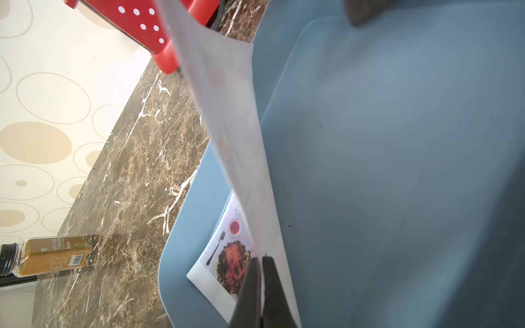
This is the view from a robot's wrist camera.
Q: From the jaws, how far left or right is the grey-blue tray at column 391, row 106?
A: Right: 8.5 centimetres
Q: The grey-blue tray at column 391, row 106 — how far ahead of the fingertips along the approach axis?
A: 6.0 centimetres
Q: How far must I translate sideways so my jaws align with the spice jar at column 42, row 255?
A: Left: 34.9 centimetres
Q: Would a 20 centimetres advance of the TCP along its approach vector fall short of the spice jar at column 42, row 255? (yes/no)
A: No
Q: How far above or below the gripper's pointing line is the grey-blue tray at column 391, row 106 in the wrist camera image?
A: Up: 6.5 centimetres
